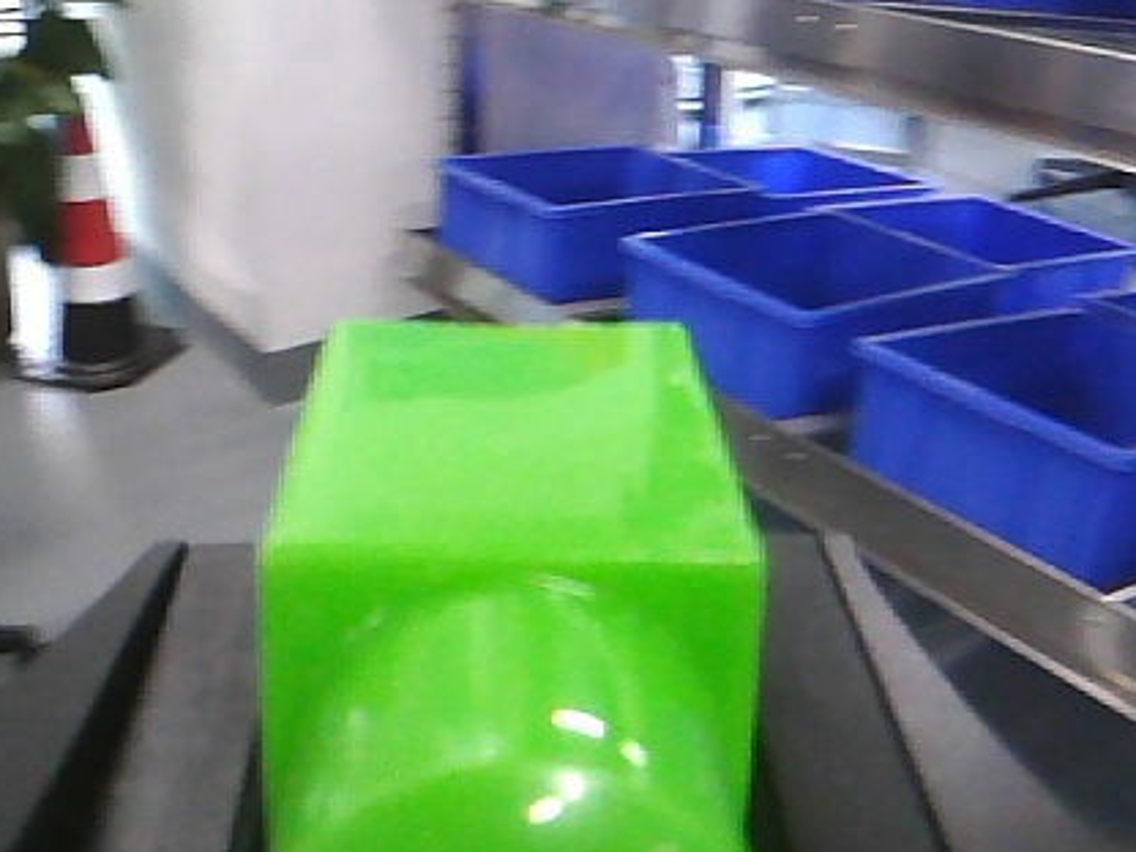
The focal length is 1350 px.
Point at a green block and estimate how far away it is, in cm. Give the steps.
Location: (509, 471)
Edges: (260, 640), (760, 640)
Span in the image = 760 - 260 = 500 px
Real span ≈ 3.1 cm
Distance from the camera = focal length * real span / span in the image = 1350 * 3.1 / 500 = 8.4 cm
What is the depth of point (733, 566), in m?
0.08
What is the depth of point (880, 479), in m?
1.57
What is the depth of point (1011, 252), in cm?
218.5
